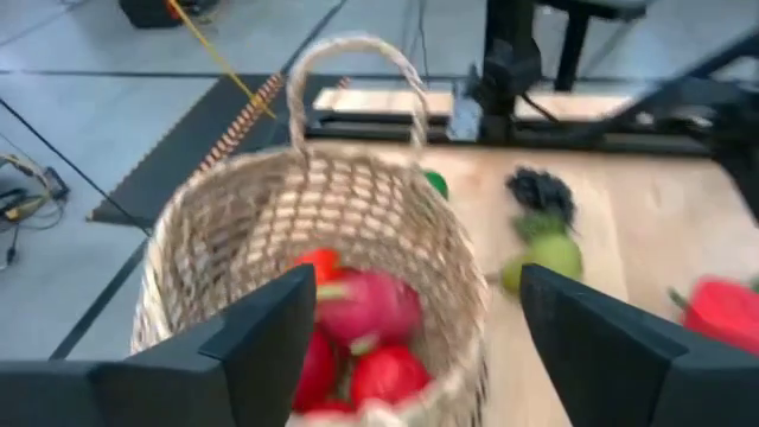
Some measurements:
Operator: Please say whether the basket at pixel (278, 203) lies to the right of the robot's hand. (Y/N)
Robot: N
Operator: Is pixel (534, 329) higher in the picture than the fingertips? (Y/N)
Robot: N
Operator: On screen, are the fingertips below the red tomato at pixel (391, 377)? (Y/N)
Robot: N
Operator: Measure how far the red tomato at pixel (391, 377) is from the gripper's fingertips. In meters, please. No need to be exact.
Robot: roughly 0.26 m
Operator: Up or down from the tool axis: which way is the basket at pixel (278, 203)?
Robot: down
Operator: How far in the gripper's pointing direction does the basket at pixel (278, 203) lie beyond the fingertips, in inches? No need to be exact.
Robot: roughly 13 in
